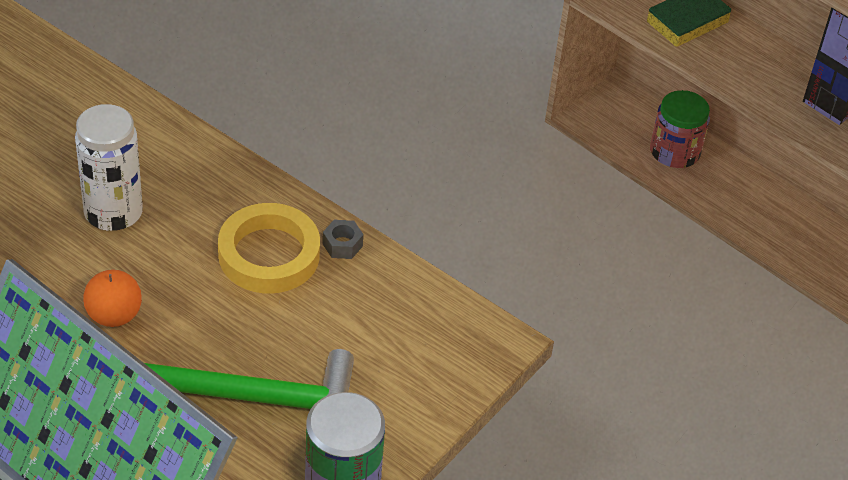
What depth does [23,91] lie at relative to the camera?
6.863 ft

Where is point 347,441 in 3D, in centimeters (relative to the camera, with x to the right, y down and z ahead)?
(-7.1, 18.7, 165.8)

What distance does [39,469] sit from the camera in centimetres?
170.3

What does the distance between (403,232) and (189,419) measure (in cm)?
132.2

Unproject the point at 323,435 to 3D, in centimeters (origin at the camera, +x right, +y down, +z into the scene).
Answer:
(-9.3, 18.2, 166.0)

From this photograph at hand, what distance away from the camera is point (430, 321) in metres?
1.90

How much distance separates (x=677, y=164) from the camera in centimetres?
301.2

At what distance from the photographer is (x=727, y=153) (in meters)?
3.06

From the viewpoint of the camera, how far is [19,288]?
1699 mm

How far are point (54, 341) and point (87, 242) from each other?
0.28 m

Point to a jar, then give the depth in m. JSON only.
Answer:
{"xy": [109, 167], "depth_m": 1.876}

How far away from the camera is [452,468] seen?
8.544ft

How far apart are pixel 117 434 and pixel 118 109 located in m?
0.40

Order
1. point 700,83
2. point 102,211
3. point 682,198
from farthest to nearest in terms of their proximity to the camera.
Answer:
point 682,198 → point 700,83 → point 102,211

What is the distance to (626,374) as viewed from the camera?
2.74 metres

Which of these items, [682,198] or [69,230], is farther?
[682,198]

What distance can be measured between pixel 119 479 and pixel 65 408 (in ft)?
0.29

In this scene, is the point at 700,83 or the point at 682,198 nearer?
the point at 700,83
